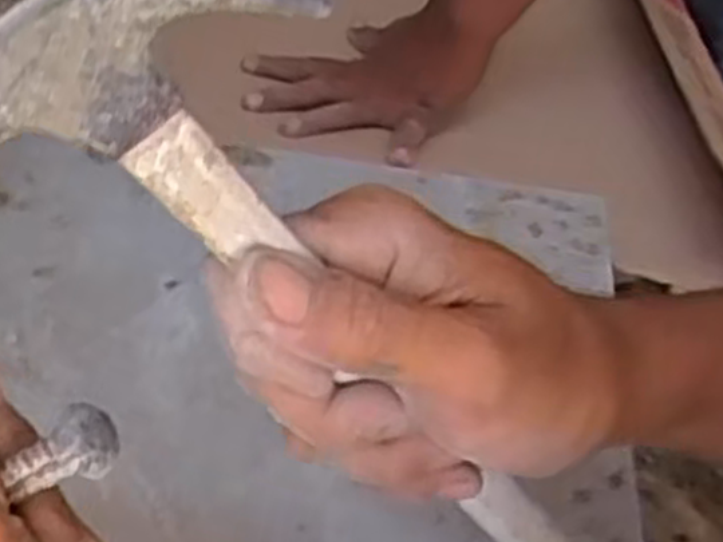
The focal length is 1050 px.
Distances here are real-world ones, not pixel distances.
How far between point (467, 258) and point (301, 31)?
1318 mm

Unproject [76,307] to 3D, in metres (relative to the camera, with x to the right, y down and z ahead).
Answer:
(-0.141, 0.018, 0.508)

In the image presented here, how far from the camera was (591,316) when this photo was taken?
0.310m

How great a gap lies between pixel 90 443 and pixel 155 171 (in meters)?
0.070

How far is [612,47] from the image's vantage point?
2.450 ft

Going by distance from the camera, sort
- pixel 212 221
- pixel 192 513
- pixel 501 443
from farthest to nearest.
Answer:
pixel 192 513, pixel 501 443, pixel 212 221

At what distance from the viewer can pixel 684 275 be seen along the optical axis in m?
0.653

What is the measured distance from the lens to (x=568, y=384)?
0.287 m

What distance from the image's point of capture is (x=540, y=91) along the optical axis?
728 millimetres

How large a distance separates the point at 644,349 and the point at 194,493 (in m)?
0.211

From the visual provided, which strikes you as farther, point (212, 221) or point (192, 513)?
point (192, 513)

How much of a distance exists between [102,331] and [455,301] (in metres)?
0.263

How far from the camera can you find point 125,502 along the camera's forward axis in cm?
43.5

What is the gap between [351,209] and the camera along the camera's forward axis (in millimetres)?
291

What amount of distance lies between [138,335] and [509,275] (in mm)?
260

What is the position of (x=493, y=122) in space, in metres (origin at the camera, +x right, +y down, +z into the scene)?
(0.087, -0.101, 0.723)

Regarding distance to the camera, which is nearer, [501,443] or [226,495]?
[501,443]

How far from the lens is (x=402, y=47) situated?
0.729 metres

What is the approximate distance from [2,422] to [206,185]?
0.301ft

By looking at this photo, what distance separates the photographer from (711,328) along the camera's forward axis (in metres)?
0.332

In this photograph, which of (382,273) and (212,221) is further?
(382,273)

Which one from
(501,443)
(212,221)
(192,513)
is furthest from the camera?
(192,513)

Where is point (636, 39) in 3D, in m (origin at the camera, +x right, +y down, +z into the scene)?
(0.192, -0.165, 0.768)
